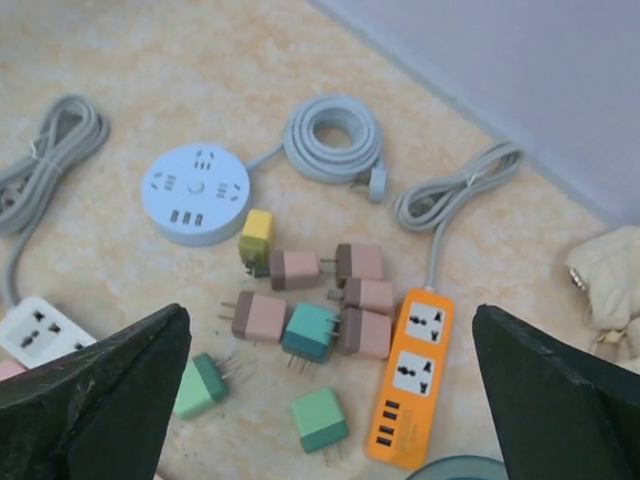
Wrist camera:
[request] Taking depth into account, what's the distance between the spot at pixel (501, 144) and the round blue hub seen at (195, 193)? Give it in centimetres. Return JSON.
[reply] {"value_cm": 34}
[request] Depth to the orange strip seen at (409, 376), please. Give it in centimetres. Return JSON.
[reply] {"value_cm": 42}
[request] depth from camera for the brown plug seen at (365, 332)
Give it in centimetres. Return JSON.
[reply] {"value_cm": 43}
